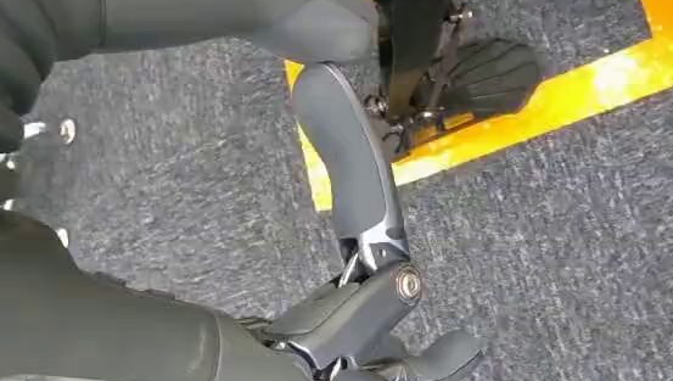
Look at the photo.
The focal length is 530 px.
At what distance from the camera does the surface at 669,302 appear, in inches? 21.7 in
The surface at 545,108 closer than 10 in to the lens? no
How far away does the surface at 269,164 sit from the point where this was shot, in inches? 34.3 in
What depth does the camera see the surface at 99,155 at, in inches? 42.3 in
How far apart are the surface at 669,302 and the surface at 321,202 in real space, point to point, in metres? 0.483 m
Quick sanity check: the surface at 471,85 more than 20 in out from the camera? yes
